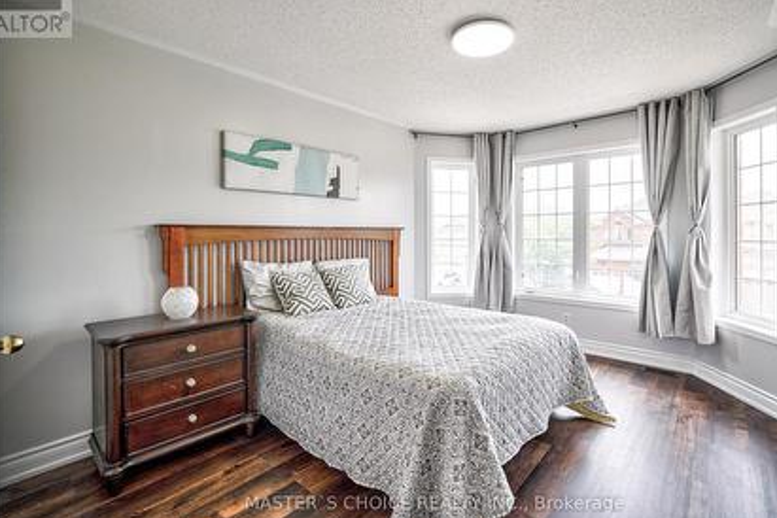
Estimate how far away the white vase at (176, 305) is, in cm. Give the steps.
Opposite edges: (159, 302), (198, 302)
True span: about 21.9 cm
Apparent span = 198 - 159 = 39 px
Focal length: about 380 px
Distance from the camera = focal length * true span / apparent span = 380 * 21.9 / 39 = 213.4 cm
